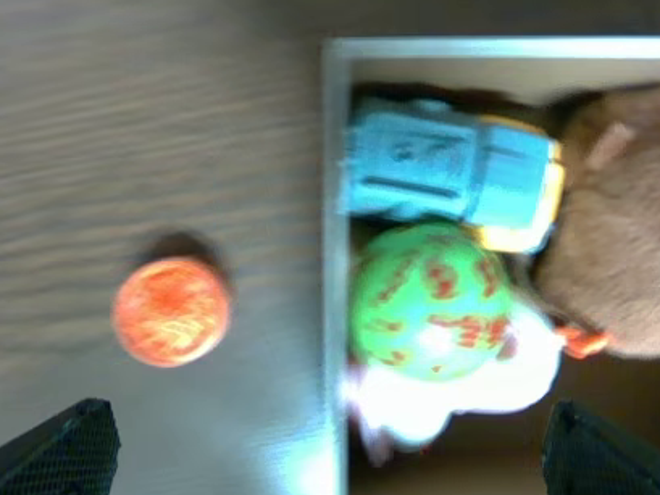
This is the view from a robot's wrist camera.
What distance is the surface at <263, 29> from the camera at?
27.0 cm
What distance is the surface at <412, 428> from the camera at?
23.4 cm
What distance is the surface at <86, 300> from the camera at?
28.1 cm
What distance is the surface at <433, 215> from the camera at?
21.2 cm
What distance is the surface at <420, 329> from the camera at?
19.0 cm
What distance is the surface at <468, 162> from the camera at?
20.6 cm
